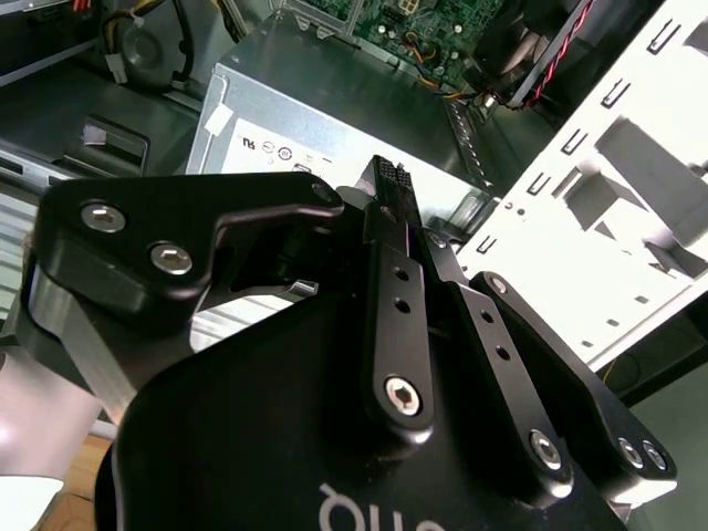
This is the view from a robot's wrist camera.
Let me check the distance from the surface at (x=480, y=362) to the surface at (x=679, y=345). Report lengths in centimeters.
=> 202.7 centimeters or so.
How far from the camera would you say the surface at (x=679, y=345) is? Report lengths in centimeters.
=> Close to 166.6 centimeters.
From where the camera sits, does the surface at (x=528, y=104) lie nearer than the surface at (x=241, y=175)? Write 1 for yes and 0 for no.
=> 0
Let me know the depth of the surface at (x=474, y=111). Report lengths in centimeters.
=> 31.0 centimeters from the camera.
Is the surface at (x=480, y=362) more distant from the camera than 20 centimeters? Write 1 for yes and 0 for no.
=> 0
